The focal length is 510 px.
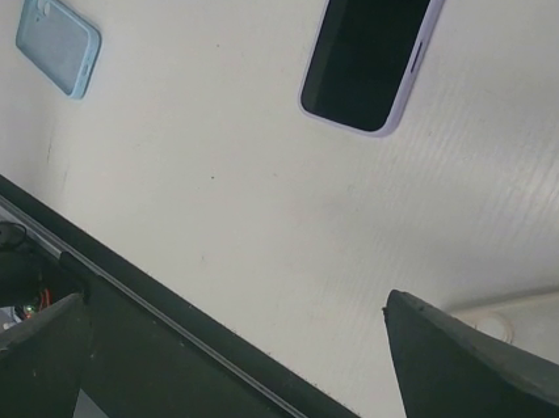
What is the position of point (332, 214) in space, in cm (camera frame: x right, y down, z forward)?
(3.6, 0.4, 36.0)

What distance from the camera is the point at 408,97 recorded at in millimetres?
329

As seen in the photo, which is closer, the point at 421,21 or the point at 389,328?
the point at 389,328

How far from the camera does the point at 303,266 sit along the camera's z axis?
1.228ft

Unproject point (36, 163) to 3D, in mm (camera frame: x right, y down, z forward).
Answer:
(-286, -54, 585)

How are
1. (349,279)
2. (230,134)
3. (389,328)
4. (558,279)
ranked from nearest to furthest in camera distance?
(389,328)
(558,279)
(349,279)
(230,134)

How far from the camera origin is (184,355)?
0.44 metres

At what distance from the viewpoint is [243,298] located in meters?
0.41

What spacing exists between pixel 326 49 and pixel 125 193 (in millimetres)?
246

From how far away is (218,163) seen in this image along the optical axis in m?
0.42

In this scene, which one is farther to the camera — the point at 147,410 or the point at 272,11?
the point at 147,410

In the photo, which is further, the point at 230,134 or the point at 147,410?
the point at 147,410

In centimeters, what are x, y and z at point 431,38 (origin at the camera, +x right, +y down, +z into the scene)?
(9.1, -10.2, 32.2)

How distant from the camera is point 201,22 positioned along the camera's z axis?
0.43m

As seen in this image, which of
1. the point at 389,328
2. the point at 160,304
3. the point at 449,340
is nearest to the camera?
the point at 449,340

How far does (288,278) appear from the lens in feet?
1.25

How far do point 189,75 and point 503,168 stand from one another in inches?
10.36

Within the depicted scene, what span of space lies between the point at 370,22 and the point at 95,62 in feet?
1.00

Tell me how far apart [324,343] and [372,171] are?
0.13 m

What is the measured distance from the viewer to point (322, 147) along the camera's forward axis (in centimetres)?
36.5

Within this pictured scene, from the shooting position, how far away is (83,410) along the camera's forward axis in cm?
53.2

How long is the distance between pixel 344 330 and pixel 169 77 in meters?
0.26

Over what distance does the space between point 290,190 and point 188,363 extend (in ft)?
0.60
